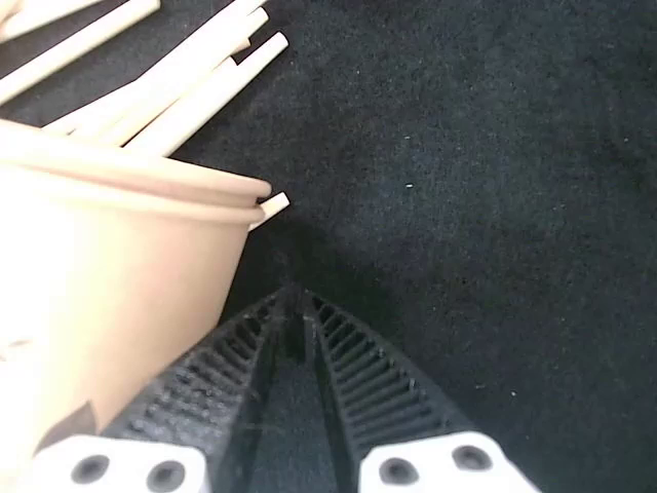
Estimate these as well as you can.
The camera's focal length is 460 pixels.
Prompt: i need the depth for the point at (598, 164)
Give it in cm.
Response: 13.9 centimetres

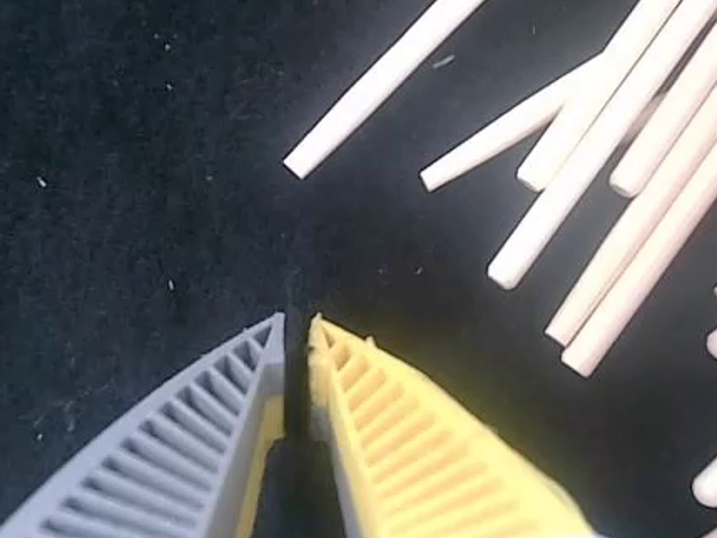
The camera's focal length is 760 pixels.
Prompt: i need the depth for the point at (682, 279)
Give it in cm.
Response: 13.6 centimetres

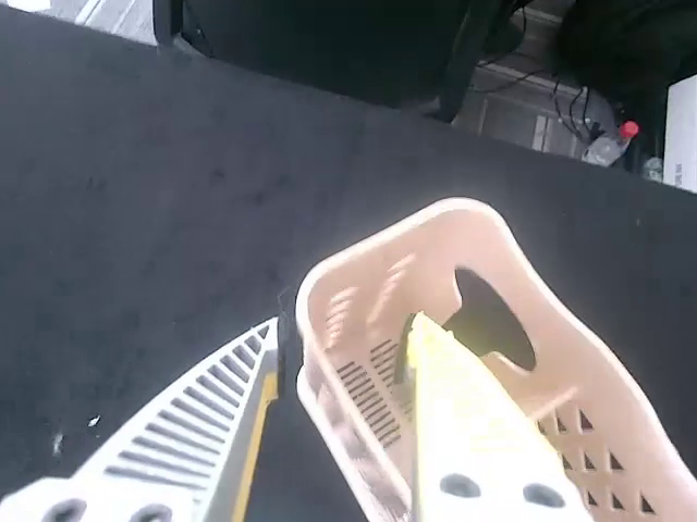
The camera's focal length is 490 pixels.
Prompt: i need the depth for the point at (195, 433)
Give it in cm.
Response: 8.7 centimetres

